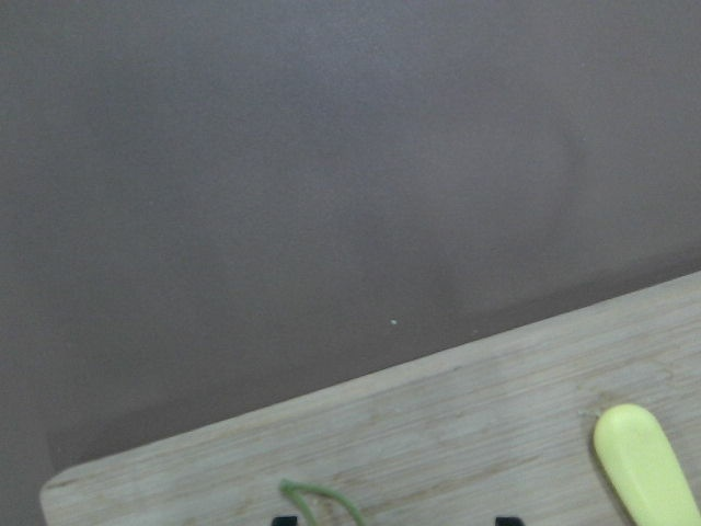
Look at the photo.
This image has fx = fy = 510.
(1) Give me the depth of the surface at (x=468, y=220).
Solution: Relative to the camera, the surface at (x=468, y=220) sits at a depth of 187 millimetres.
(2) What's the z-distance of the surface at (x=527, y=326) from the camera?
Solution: Relative to the camera, the surface at (x=527, y=326) sits at a depth of 172 millimetres.
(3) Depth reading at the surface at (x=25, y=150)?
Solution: The distance from the camera to the surface at (x=25, y=150) is 187 millimetres.
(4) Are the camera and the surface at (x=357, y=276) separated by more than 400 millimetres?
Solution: no
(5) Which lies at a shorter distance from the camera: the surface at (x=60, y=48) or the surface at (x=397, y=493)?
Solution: Between the surface at (x=397, y=493) and the surface at (x=60, y=48), the nearer to the camera turns out to be the surface at (x=397, y=493).
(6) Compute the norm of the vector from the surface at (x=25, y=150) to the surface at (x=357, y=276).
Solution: The distance separating the surface at (x=25, y=150) and the surface at (x=357, y=276) is roughly 131 millimetres.
